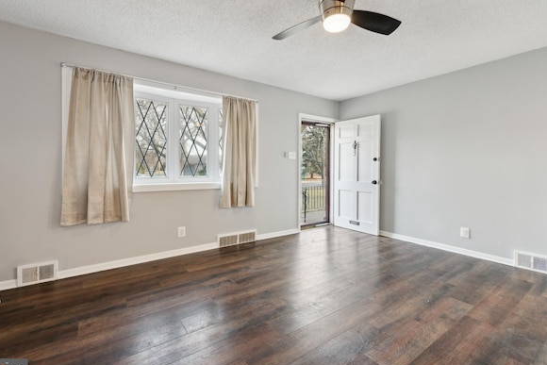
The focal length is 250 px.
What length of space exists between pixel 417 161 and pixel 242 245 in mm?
3038

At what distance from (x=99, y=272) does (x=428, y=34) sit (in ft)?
14.3

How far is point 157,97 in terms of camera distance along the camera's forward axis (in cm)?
328

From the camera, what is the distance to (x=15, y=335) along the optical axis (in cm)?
171

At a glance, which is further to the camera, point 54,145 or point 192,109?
point 192,109

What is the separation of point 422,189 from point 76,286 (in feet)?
15.2

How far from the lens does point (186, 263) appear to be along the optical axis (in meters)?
3.10

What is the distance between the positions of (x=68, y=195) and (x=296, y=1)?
2902mm

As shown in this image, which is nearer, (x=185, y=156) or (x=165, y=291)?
(x=165, y=291)

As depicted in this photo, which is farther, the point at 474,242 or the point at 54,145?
the point at 474,242

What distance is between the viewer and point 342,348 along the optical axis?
66.3 inches

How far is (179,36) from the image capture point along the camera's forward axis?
2.57 metres

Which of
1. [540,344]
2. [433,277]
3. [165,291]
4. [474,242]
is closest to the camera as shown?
[540,344]

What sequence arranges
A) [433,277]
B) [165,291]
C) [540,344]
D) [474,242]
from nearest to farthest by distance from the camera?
[540,344], [165,291], [433,277], [474,242]

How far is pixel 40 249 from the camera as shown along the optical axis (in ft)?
8.21

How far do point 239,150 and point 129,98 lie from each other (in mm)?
1547

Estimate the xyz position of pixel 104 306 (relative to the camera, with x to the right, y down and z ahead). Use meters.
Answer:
(-1.44, 1.06, 2.10)

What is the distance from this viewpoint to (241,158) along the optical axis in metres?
3.79

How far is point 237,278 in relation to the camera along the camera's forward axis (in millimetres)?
2702

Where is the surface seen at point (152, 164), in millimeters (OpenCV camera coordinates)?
(-1614, -240, 3279)

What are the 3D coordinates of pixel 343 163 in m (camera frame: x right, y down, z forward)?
(1.36, -0.37, 4.95)

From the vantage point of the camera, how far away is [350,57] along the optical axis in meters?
3.12

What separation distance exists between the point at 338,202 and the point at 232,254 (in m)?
2.56
